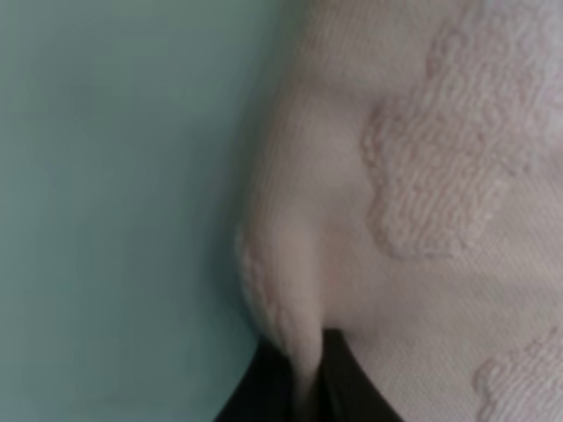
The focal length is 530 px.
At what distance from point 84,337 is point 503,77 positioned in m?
0.10

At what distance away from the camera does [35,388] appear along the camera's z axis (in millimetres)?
123

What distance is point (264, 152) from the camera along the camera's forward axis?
0.10 meters

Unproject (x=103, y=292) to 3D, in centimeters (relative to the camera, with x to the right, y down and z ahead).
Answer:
(-3.8, 1.7, 11.3)

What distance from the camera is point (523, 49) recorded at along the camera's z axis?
93 millimetres

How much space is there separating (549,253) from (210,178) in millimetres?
67

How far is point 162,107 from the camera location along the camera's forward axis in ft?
0.32

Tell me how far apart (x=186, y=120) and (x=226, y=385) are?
0.06m

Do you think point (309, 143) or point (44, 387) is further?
point (44, 387)

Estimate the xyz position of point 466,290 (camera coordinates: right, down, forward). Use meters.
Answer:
(0.036, 0.015, 0.106)

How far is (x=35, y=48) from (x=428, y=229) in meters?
0.08

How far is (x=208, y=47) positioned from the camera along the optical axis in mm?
92

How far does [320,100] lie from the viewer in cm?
9.5

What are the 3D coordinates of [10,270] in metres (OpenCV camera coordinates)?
(-0.056, 0.012, 0.111)

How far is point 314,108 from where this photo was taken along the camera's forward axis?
0.10 m

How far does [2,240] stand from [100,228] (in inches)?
0.79

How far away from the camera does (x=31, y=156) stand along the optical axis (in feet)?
0.33

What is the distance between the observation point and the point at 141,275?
111mm

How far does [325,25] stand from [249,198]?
0.03 meters
